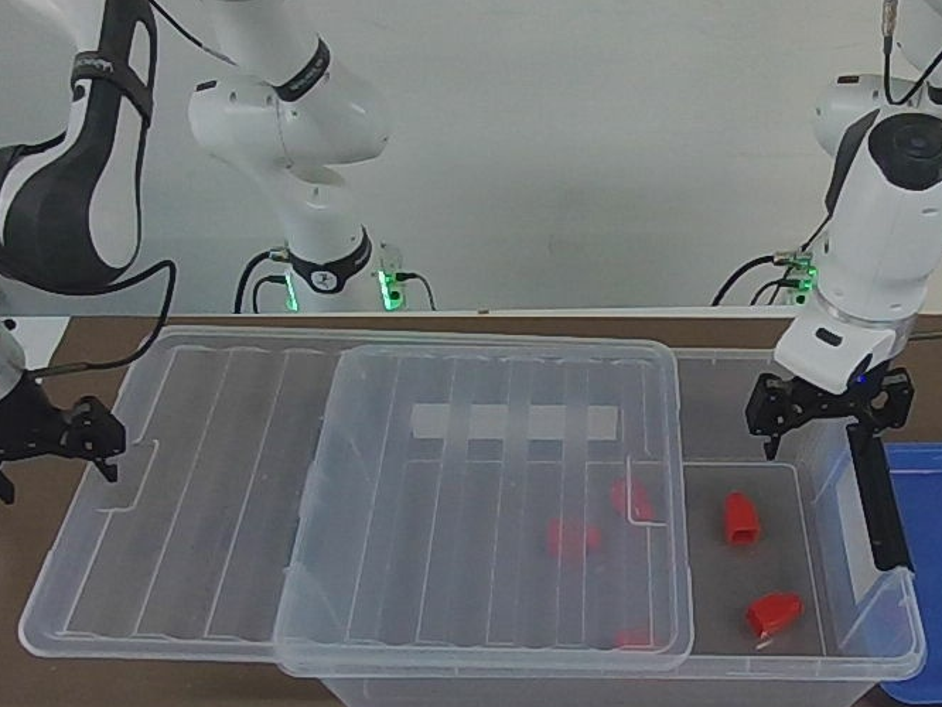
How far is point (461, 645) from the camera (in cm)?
75.3
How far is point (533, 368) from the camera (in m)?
0.951
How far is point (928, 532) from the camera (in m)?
1.037
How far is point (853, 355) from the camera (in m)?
0.680
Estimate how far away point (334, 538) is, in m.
0.819
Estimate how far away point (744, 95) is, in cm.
164.6
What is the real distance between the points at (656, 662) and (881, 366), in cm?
31.7
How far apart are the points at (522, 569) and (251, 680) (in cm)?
34.8
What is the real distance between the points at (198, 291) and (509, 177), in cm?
77.3
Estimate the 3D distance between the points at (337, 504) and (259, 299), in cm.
72.4
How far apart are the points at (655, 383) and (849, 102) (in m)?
0.507
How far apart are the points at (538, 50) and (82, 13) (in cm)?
103.1
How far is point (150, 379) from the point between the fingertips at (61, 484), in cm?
14.1
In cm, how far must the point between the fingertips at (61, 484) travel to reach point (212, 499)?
15.1
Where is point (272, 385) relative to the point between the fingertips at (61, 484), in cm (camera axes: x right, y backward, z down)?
17.5, -7.7, -10.5
